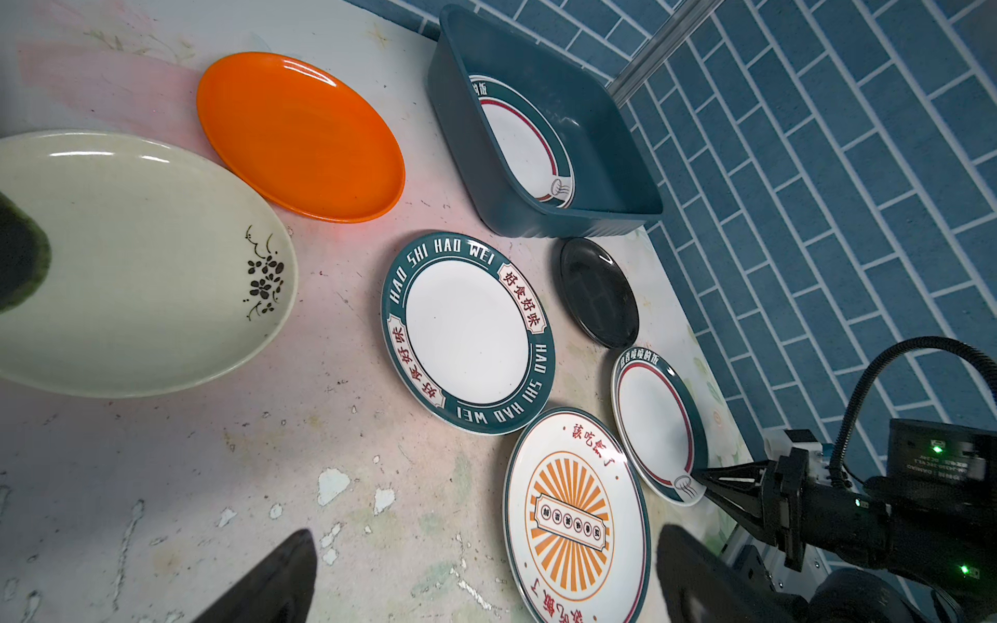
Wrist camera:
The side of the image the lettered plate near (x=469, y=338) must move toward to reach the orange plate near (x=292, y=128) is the left.
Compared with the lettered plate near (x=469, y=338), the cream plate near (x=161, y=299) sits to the left in the photo.
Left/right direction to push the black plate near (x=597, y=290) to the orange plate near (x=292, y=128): left.
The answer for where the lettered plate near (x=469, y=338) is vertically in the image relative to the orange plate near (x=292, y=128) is down.
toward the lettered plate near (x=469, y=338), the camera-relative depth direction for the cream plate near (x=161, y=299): farther
